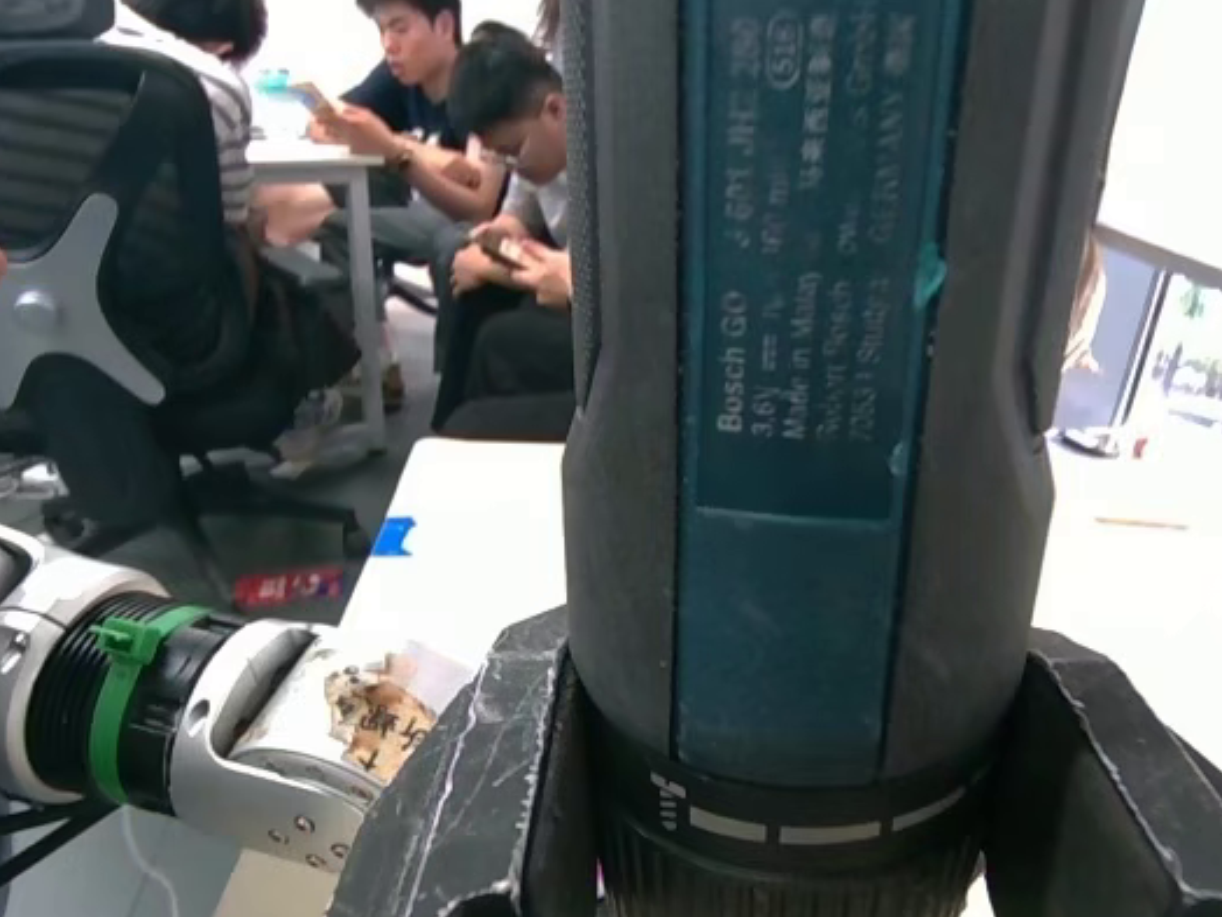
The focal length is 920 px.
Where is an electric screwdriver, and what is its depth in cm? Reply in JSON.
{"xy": [838, 176], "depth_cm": 5.5}
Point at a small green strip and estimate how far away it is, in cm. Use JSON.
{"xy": [127, 640], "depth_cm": 23.3}
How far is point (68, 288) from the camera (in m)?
1.14
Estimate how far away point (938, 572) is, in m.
0.06
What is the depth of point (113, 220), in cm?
110.1
